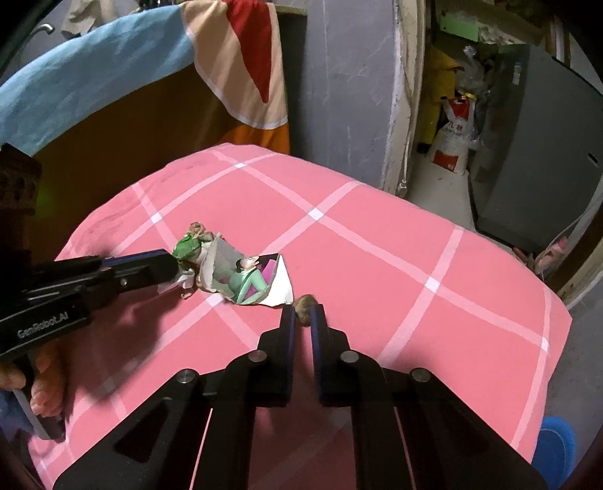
Compute the norm of the vector from the white-and-red sack at pixel x=454, y=141 to the torn printed paper at pixel x=250, y=281. -> 140.8 cm.
the depth at the torn printed paper at pixel x=250, y=281? -> 14.4 cm.
The white-and-red sack at pixel x=454, y=141 — depth? -> 99.4 cm.
Tell me the distance between the camera and the spot at pixel x=253, y=110. -> 36.2 cm.
